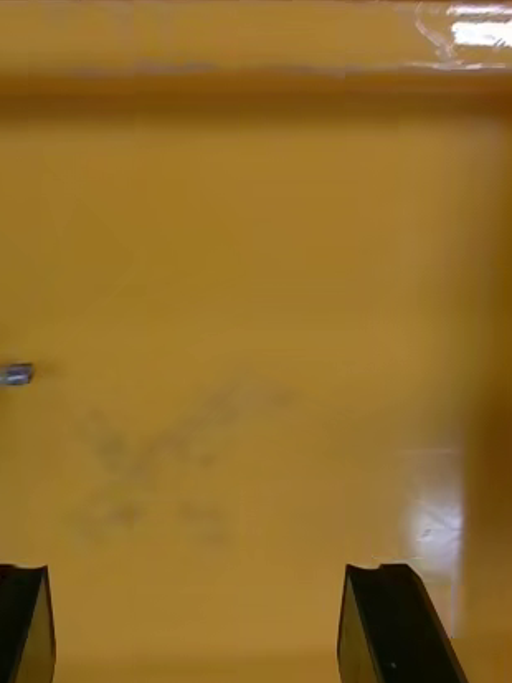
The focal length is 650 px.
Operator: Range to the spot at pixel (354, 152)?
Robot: 220 mm
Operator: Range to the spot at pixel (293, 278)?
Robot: 232 mm
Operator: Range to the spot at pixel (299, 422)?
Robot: 252 mm
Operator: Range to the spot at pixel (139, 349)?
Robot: 233 mm
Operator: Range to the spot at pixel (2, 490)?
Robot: 245 mm
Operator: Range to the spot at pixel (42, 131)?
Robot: 202 mm
